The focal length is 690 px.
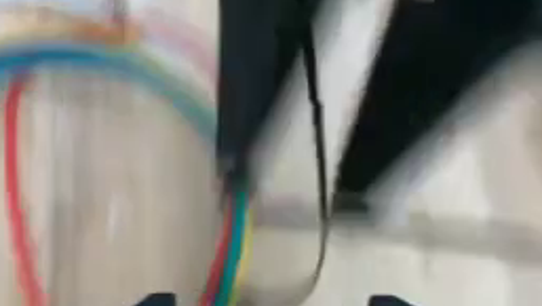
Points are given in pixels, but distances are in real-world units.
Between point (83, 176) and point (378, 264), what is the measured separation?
0.14 meters

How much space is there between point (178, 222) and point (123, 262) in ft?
0.10

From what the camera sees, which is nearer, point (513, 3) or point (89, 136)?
point (513, 3)

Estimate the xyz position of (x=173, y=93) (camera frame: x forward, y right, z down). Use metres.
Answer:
(0.317, -0.046, -0.027)

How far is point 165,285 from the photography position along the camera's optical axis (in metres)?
0.27

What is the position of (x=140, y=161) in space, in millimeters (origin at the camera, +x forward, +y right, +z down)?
(292, -57, 4)

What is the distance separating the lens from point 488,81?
17.4 cm

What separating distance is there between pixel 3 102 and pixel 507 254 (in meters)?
0.25

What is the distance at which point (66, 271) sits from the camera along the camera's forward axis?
10.09 inches

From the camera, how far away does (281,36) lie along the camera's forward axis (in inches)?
5.99

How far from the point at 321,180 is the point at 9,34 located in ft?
0.51

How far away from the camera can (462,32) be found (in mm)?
179

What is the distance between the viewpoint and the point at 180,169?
0.977 feet

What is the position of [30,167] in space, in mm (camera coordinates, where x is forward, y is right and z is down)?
(272, -99, 6)

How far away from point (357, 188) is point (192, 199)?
0.12 m

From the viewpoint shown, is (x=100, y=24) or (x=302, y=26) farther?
(x=100, y=24)

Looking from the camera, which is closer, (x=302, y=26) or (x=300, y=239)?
(x=302, y=26)

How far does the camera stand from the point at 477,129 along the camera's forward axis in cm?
37.8

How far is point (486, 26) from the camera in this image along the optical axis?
0.18m

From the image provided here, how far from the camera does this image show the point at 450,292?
0.32 m

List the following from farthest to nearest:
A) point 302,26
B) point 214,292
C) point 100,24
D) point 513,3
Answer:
point 100,24 > point 214,292 > point 513,3 > point 302,26

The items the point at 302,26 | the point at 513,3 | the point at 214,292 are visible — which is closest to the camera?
the point at 302,26
